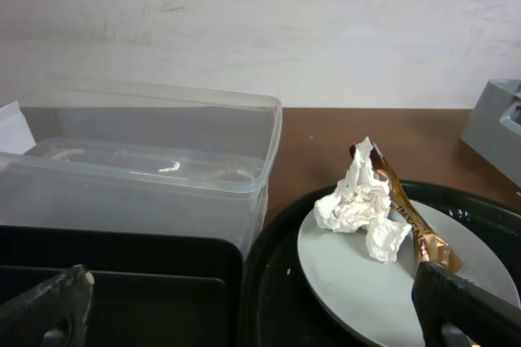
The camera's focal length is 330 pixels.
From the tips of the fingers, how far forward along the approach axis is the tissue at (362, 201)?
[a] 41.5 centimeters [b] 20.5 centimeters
b
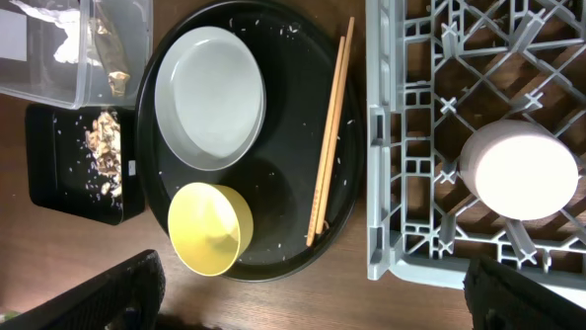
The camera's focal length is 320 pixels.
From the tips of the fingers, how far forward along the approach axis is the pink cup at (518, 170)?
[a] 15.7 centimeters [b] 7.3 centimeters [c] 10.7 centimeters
c
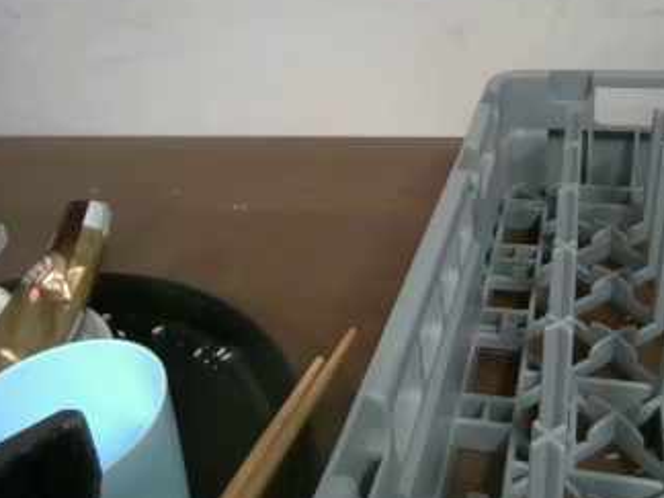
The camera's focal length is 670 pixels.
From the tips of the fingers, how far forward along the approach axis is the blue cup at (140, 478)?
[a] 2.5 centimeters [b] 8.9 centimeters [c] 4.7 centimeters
b
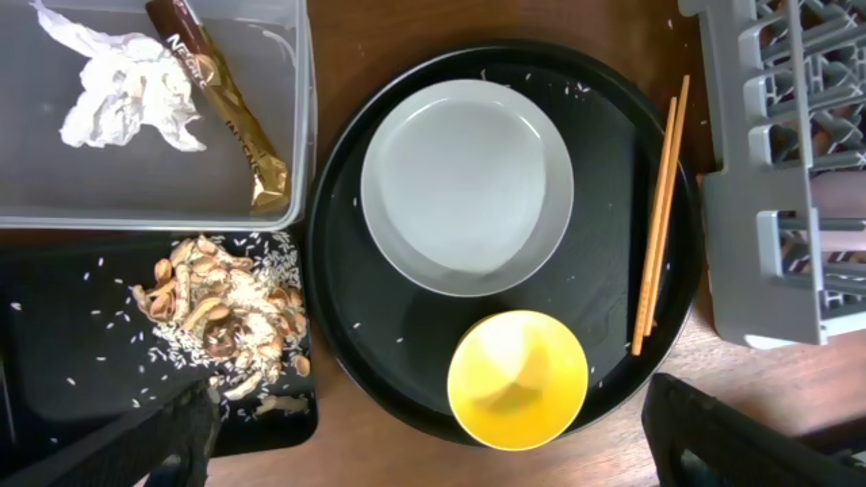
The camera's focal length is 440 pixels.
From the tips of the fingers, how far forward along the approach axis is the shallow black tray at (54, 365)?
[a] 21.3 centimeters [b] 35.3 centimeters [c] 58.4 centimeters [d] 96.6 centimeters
a
